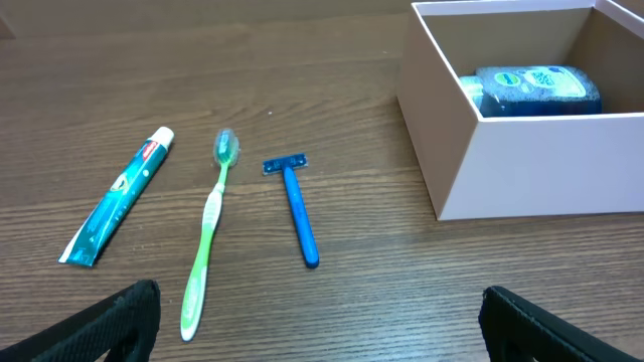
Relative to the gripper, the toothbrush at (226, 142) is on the left.
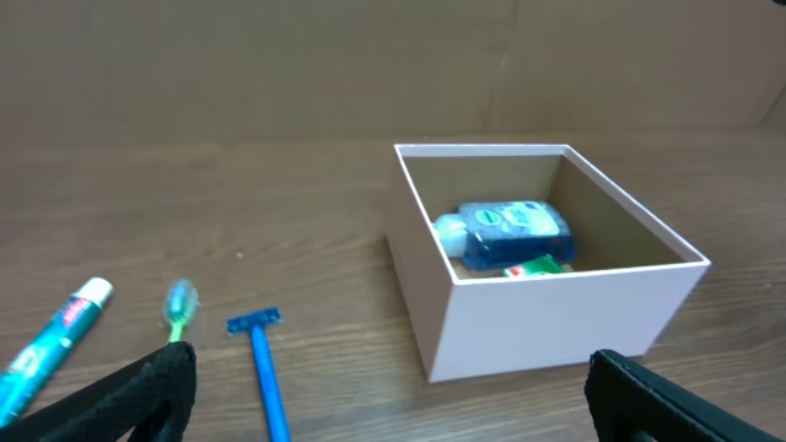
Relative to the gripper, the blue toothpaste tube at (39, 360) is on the left.
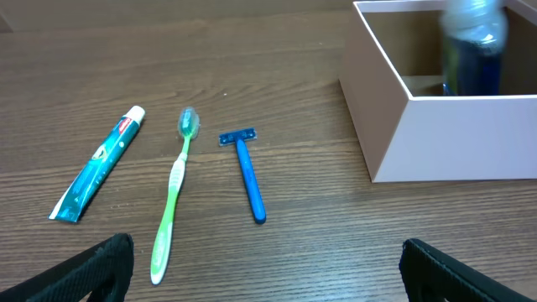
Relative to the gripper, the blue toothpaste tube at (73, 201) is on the left.
